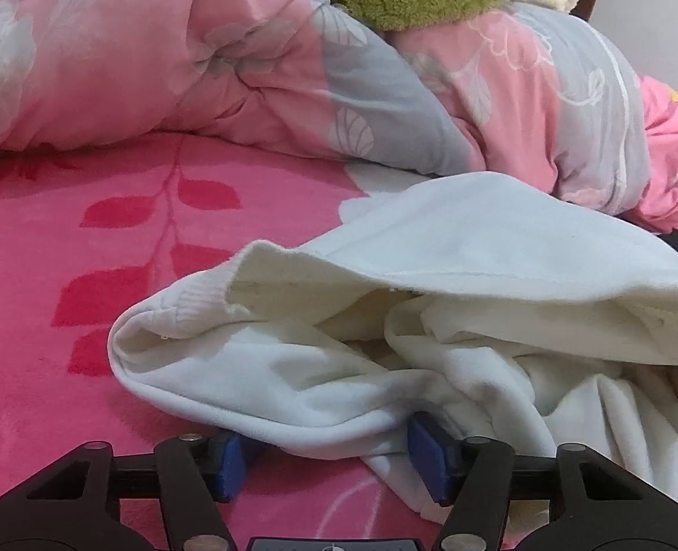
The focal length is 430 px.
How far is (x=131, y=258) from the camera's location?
21.7 cm

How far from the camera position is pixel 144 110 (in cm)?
28.3

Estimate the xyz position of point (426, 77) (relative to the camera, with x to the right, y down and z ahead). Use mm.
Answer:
(82, -189, 378)

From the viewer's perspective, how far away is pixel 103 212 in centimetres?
24.5

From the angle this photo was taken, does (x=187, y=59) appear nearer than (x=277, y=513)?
No

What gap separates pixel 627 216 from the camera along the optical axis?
2.102 ft

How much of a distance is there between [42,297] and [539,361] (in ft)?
0.699

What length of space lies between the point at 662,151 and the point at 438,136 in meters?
0.491

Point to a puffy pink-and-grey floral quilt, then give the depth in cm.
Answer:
(100, 62), 22.5 cm

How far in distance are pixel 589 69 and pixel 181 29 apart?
453 mm

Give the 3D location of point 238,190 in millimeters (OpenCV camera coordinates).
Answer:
(-73, -63, 311)

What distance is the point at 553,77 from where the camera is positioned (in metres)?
0.395

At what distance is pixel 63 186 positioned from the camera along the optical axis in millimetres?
256

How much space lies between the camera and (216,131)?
14.31 inches

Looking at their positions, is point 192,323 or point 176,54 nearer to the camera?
point 192,323

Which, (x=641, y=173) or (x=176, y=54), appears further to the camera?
(x=641, y=173)

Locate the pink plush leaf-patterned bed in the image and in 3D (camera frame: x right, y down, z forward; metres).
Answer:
(13, 296), at (-0.157, 0.006, 0.168)

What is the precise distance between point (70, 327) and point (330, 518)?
0.135 metres

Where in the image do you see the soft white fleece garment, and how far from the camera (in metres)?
(479, 318), 0.120 metres

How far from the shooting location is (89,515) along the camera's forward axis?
0.198 feet
